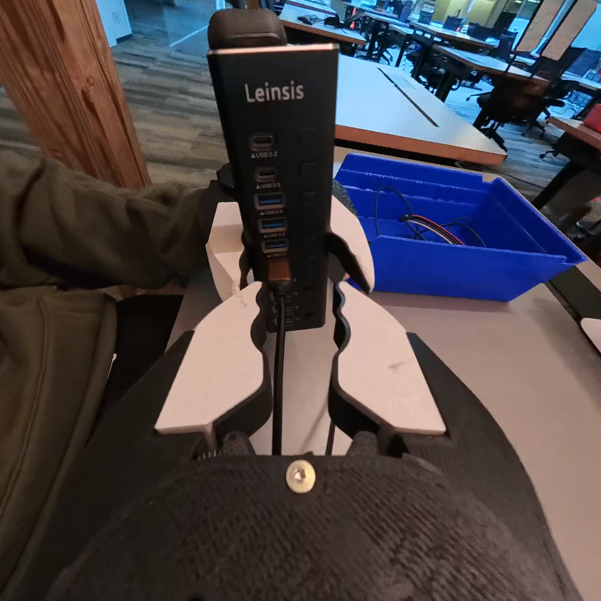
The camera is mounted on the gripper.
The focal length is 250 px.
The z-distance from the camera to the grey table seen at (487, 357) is 323 millimetres.
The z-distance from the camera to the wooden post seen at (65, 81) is 533 millimetres.
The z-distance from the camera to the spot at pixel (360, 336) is 91 millimetres.
